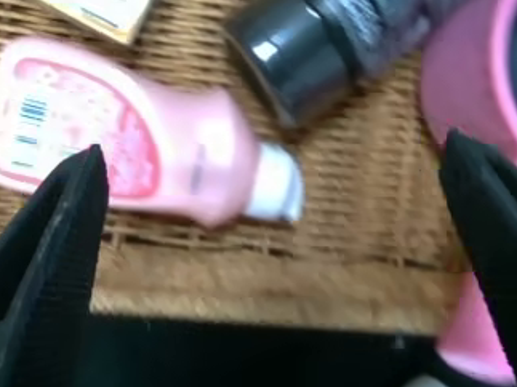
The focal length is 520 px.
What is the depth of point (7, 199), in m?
0.20
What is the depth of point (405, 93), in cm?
22.0
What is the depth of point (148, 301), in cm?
15.5
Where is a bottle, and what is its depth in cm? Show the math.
Pixel: (194, 168)
Endpoints: (132, 210), (157, 83)
Size in pixels = √((157 − 132)² + (210 − 83)²) = 129 px
Real size ≈ 4.7 cm
Depth = focal length × real size ÷ size in pixels = 520 × 4.7 ÷ 129 = 18.9 cm
